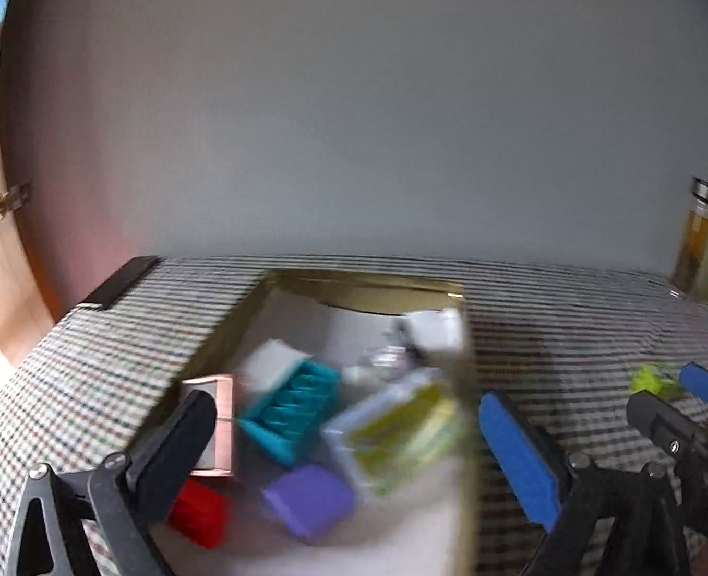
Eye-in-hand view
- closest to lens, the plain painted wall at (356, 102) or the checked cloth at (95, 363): The checked cloth.
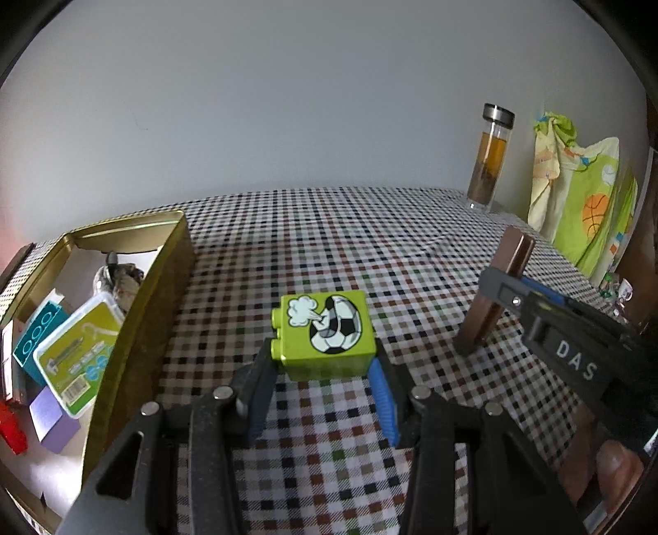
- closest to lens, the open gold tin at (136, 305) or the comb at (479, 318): The open gold tin.
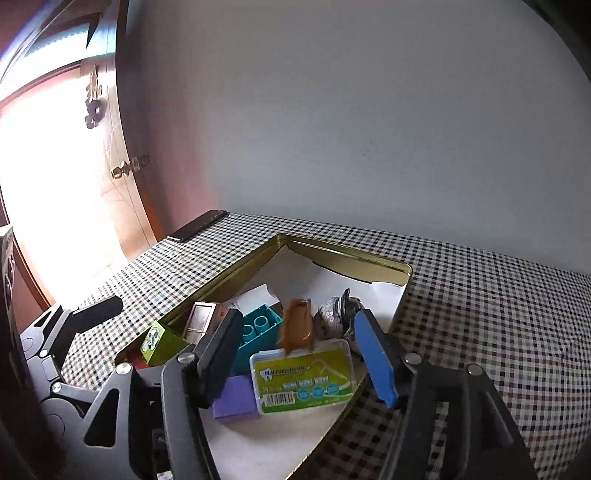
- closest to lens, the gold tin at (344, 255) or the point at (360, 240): The gold tin at (344, 255).
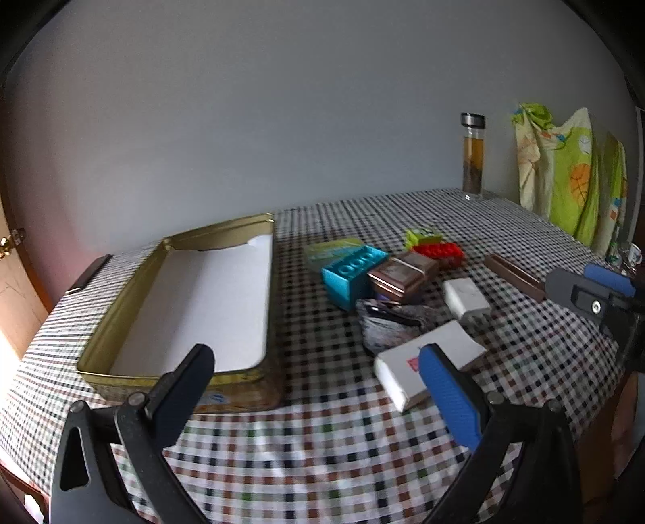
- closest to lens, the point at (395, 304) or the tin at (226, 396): The tin at (226, 396).
